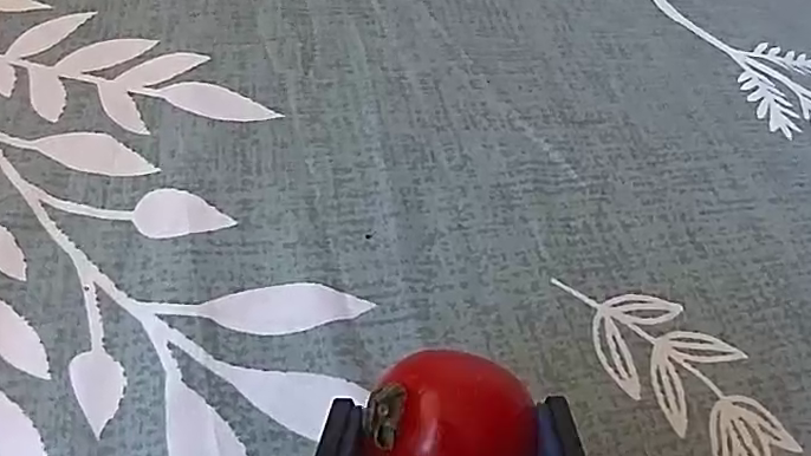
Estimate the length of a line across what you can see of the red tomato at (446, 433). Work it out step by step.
Actual size ≈ 2.7 cm
Edges: (364, 433), (534, 433)
Apparent size = 534 − 364 = 170 px
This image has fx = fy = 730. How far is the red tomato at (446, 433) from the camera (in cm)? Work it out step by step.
Distance from the camera = focal length × actual size / apparent size = 730 × 2.7 / 170 = 11.6 cm
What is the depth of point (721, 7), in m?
0.32
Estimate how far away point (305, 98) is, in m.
0.23
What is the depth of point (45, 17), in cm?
24.7
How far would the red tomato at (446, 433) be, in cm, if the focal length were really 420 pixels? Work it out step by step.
Distance from the camera = focal length × actual size / apparent size = 420 × 2.7 / 170 = 6.7 cm
